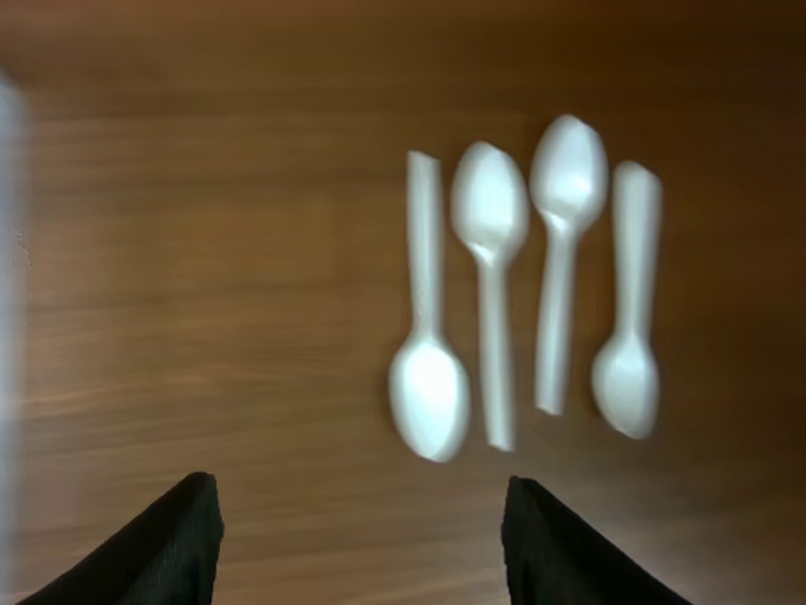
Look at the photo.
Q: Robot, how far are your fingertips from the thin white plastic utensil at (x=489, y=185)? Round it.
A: 0.25 m
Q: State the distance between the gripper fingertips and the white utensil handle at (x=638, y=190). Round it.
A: 0.31 m
